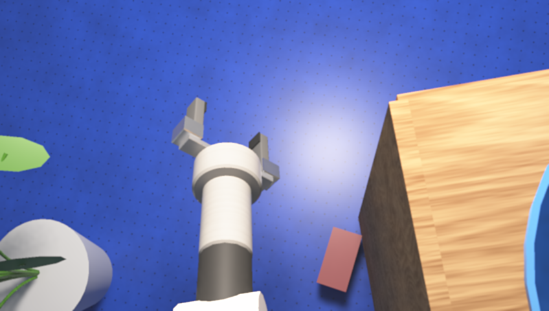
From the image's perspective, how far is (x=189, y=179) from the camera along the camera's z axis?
0.845m

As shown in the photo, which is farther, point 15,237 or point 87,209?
point 87,209

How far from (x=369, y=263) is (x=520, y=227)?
0.442m

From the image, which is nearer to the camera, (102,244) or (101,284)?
(101,284)

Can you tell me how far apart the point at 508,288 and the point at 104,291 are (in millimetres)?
657

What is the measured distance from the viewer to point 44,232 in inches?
28.32

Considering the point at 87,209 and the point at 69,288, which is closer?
the point at 69,288

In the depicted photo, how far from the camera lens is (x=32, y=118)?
900mm

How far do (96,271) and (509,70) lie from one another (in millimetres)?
668

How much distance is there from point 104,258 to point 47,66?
0.351 m

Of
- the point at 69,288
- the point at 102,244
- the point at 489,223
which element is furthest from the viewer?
the point at 102,244

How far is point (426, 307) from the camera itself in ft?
0.951

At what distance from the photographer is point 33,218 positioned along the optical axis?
0.859 m

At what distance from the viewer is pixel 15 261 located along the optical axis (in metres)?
0.546

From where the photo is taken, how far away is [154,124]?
87.3 centimetres

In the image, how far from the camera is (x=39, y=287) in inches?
27.66

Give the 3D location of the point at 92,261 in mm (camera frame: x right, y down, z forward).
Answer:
(-241, 140, 722)

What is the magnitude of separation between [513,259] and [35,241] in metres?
0.622

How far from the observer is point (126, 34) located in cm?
91.7

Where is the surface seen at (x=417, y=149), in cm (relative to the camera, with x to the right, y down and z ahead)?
(7.8, -0.3, 29.7)

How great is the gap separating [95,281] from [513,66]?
2.239 ft

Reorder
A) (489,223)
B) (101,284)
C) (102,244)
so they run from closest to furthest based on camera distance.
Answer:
1. (489,223)
2. (101,284)
3. (102,244)

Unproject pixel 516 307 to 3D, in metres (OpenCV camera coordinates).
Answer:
(0.121, 0.076, 0.273)
